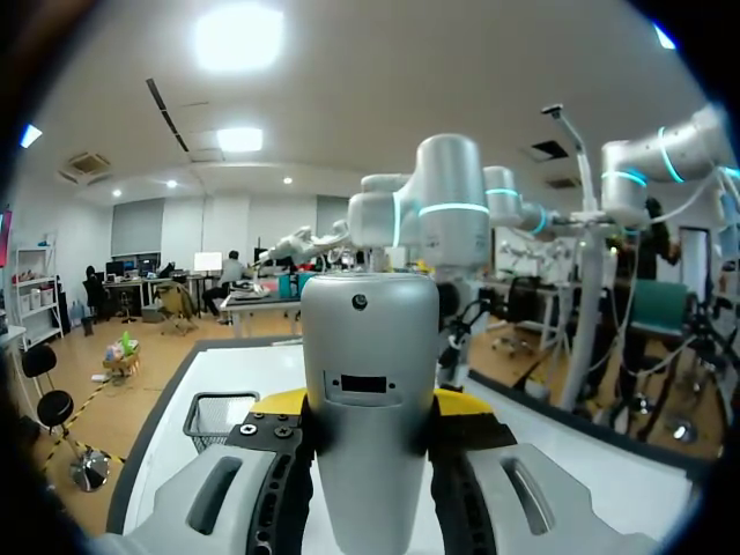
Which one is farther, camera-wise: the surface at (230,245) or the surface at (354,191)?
the surface at (354,191)
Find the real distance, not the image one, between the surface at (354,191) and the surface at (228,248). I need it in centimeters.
287 centimetres
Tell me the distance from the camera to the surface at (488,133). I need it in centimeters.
233 centimetres
